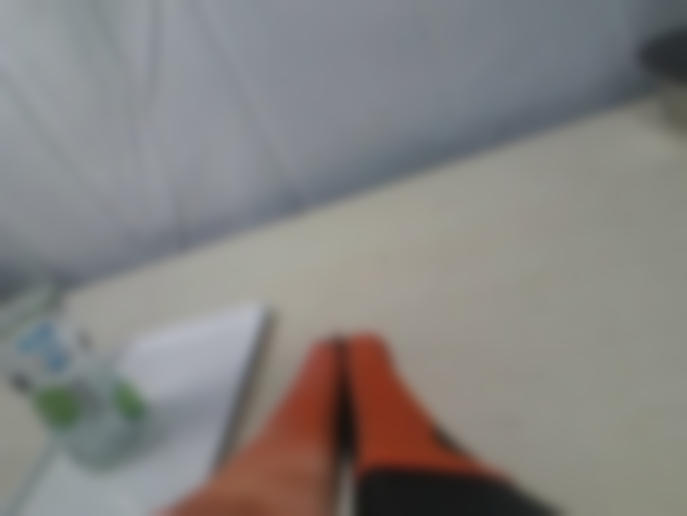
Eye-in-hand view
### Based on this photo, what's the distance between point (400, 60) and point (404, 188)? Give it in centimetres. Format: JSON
{"estimate_cm": 15.8}

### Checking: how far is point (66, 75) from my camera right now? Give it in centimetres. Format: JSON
{"estimate_cm": 69.8}

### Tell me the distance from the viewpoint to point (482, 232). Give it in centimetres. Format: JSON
{"estimate_cm": 51.1}

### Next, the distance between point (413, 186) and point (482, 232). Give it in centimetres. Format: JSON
{"estimate_cm": 16.6}

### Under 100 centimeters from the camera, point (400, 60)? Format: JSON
{"estimate": true}

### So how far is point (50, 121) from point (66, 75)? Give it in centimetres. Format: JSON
{"estimate_cm": 7.6}

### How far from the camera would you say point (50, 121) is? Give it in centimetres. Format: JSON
{"estimate_cm": 73.6}

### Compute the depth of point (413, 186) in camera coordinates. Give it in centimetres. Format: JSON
{"estimate_cm": 65.9}

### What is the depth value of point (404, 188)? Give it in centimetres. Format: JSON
{"estimate_cm": 66.2}

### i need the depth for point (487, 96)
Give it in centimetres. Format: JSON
{"estimate_cm": 67.5}

